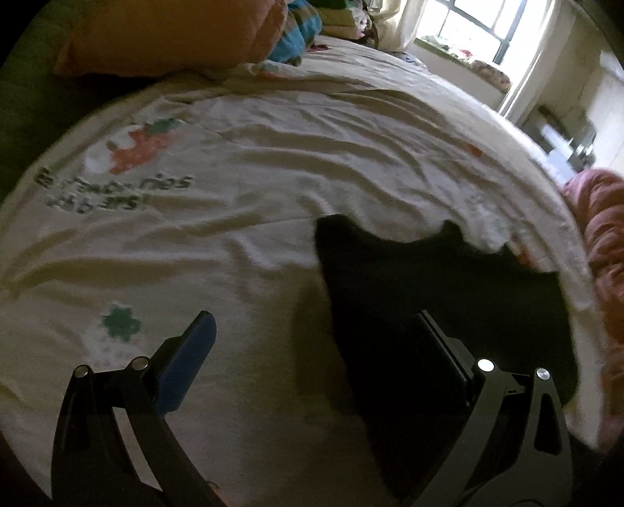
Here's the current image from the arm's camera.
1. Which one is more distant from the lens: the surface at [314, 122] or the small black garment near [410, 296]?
The farther one is the surface at [314, 122].
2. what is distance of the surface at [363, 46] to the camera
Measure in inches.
Roughly 40.4 inches from the viewpoint.
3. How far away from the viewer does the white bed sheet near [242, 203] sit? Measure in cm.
It's roughly 20.7 centimetres from the lens.
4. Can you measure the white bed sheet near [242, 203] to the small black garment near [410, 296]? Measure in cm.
They're about 16.4 centimetres apart.
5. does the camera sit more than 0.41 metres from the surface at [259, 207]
No
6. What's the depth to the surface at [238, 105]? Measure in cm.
Around 29.7 centimetres.
